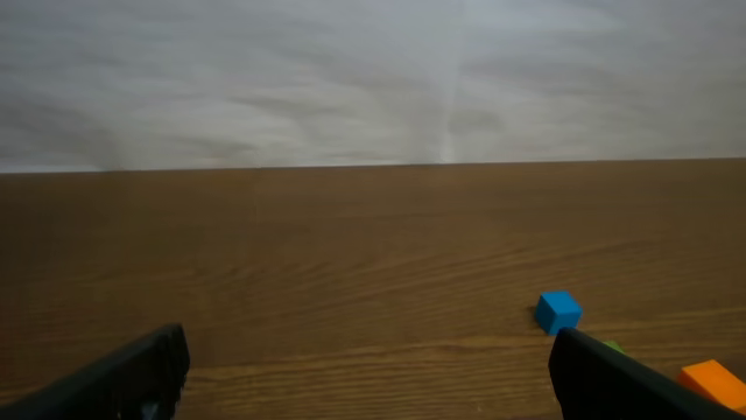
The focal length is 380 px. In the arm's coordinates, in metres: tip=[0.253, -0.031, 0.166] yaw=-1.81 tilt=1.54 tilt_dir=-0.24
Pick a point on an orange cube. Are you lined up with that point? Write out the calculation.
Orange cube: pixel (712, 382)
Going straight down, the gripper lands: below the image
Offset right in the image: about 0.200 m
Offset up in the image: about 0.087 m
Image right, in the arm's axes = (cos(yaw), sin(yaw)) = (cos(-1.81), sin(-1.81)) = (-0.237, -0.972)
Image up, in the arm's axes = (-sin(yaw), cos(yaw)) = (0.972, -0.237)
Move = offset right * image right + offset up * image up = 0.200 * (-0.237, -0.972) + 0.087 * (0.972, -0.237) = (0.037, -0.215) m
Goal = tip + move = (0.253, -0.031) + (0.037, -0.215) = (0.290, -0.246) m
Length of the move = sqrt(0.037^2 + (-0.215)^2) = 0.218 m
Lined up (within 0.02 m)? 0.218 >= 0.02, so no
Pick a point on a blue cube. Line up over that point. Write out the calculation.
Blue cube: pixel (560, 312)
Going straight down, the gripper lands: below the image
Offset right in the image: about 0.168 m
Offset up in the image: about 0.191 m
Image right, in the arm's axes = (cos(yaw), sin(yaw)) = (cos(-1.81), sin(-1.81)) = (-0.237, -0.972)
Image up, in the arm's axes = (-sin(yaw), cos(yaw)) = (0.972, -0.237)
Move = offset right * image right + offset up * image up = 0.168 * (-0.237, -0.972) + 0.191 * (0.972, -0.237) = (0.146, -0.209) m
Goal = tip + move = (0.253, -0.031) + (0.146, -0.209) = (0.399, -0.240) m
Length of the move = sqrt(0.146^2 + (-0.209)^2) = 0.255 m
Lined up before the move (within 0.02 m)? 0.255 >= 0.02, so no
